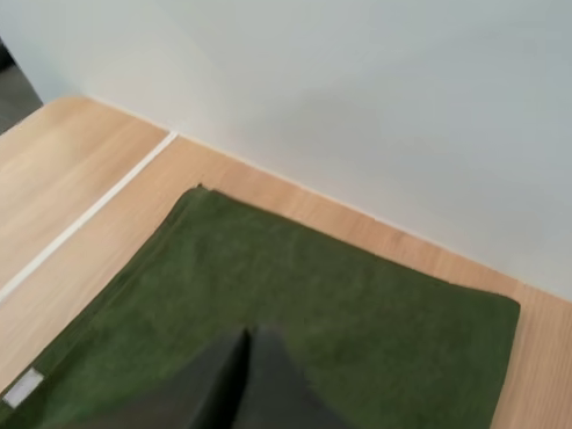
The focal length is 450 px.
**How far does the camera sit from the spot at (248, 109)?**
about 0.505 meters

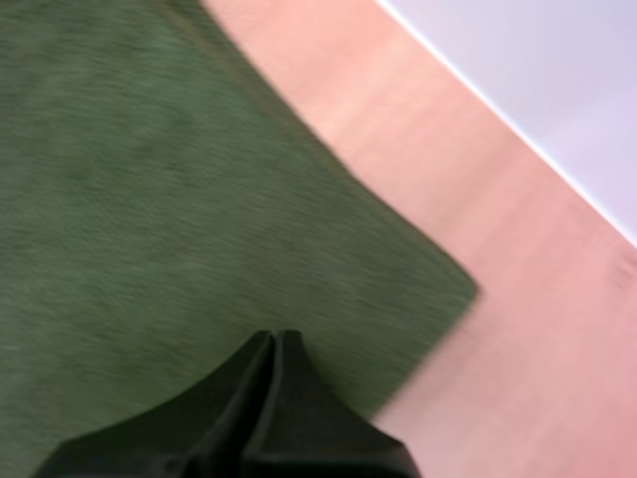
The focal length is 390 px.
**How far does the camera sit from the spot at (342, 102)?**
about 0.153 meters

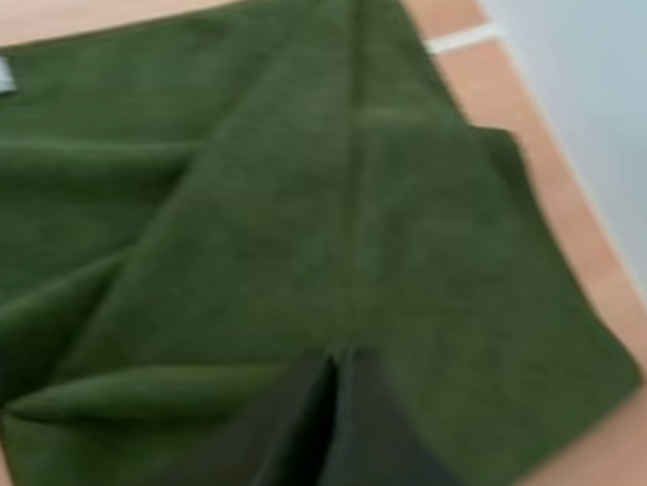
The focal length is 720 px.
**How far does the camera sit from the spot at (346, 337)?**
about 0.432 meters

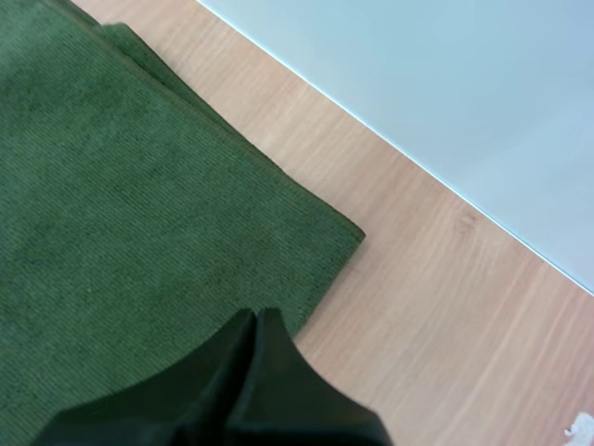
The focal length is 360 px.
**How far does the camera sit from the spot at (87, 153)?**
about 0.207 meters

